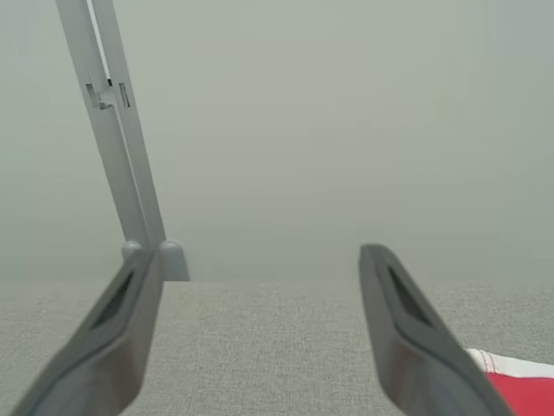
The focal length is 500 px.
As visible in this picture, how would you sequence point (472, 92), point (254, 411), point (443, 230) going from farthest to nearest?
point (443, 230), point (472, 92), point (254, 411)

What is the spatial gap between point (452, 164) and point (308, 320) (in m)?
0.39

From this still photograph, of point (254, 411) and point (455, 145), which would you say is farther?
point (455, 145)

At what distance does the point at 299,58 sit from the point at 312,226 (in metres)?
0.26

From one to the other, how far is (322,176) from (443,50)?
0.23 meters

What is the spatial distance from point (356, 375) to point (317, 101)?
419mm

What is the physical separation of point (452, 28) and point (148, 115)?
1.385 ft

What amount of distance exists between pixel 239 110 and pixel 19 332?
0.41 metres

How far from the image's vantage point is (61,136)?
0.75 metres

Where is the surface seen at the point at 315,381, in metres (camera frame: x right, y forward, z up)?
(0.028, 0.357, -0.126)

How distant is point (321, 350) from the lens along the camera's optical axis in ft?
1.27

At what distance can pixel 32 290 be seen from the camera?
0.51m

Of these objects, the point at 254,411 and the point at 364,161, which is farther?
the point at 364,161

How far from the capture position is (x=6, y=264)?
34.74 inches

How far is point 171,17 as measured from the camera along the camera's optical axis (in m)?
0.65

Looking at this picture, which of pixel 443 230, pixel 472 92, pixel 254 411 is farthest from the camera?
pixel 443 230

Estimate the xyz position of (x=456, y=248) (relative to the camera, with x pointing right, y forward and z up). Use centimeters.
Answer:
(27.1, 76.8, -6.2)

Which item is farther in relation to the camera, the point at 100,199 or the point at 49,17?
the point at 100,199

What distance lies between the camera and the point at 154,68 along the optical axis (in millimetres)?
686

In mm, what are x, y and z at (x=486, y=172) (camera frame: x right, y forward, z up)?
(290, 709, 49)

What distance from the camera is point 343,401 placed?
0.34m

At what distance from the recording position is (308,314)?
0.43 metres

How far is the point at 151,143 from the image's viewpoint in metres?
0.74
